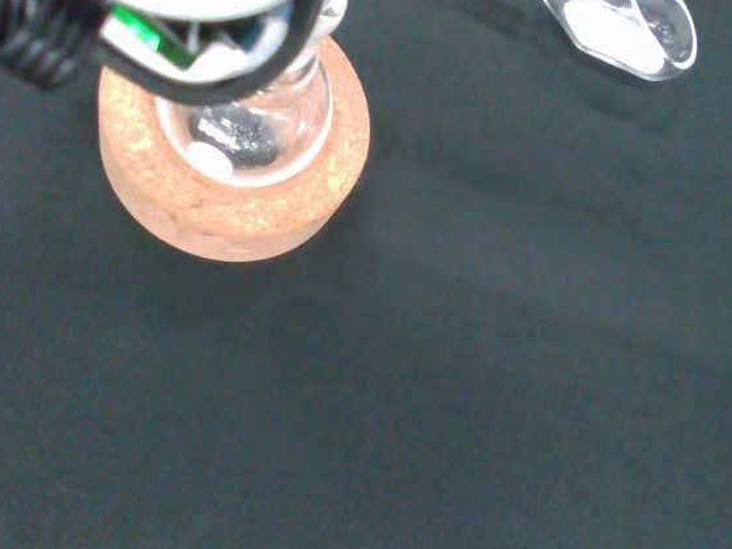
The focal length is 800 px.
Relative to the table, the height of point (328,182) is 2.9 centimetres.
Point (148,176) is 2.9 centimetres above the table.
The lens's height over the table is 24.8 centimetres.
